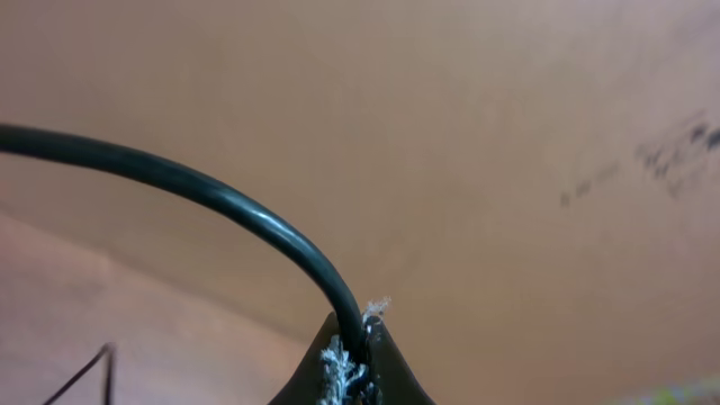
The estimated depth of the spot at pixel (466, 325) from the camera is 0.684 m.
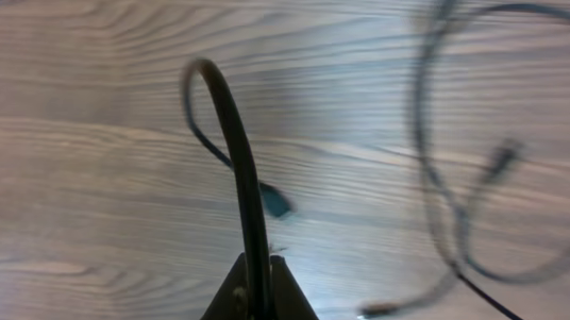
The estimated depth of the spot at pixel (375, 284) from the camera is 0.372 m.
